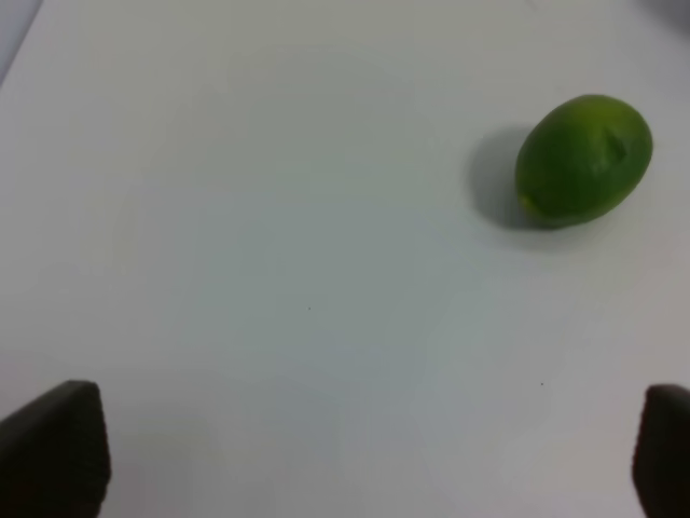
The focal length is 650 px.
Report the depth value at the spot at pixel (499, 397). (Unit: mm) About 360 millimetres.
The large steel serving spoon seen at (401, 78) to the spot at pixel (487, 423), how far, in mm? Not in this picture.
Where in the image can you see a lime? (583, 159)
